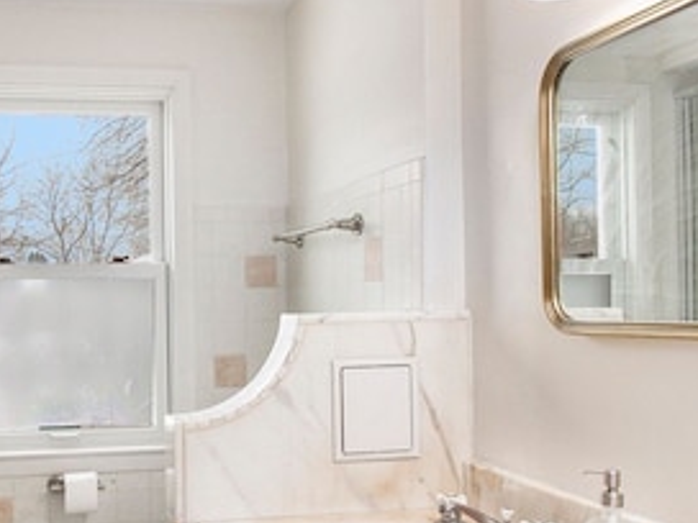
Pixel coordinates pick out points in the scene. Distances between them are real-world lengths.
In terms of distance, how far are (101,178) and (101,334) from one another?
0.55m

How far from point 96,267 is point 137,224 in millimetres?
222

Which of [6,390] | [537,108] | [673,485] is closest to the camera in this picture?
[673,485]

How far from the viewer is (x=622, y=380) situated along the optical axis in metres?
1.58

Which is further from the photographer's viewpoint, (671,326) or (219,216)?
(219,216)

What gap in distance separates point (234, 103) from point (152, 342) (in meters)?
0.86

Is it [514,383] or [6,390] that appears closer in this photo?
[514,383]

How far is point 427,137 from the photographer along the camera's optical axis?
2.07 meters

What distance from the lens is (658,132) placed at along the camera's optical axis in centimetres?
153

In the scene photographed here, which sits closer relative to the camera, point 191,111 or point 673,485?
point 673,485

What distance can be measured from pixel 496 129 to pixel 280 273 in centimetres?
126

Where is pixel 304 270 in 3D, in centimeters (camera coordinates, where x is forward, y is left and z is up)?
(288, 15, -3)

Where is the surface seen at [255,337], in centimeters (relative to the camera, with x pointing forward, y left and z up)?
(299, 33, -26)

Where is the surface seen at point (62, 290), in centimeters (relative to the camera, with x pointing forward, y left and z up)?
(285, 97, -9)

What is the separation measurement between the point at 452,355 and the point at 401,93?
25.6 inches

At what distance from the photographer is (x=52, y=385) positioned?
9.22ft

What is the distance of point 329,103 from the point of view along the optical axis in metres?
2.68

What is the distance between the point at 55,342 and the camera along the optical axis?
2829 mm

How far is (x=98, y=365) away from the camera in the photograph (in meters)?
2.87

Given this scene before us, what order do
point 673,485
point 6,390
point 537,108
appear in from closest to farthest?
1. point 673,485
2. point 537,108
3. point 6,390

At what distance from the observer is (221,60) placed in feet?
9.90

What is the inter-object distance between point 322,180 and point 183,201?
50cm

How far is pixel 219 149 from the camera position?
9.85 feet
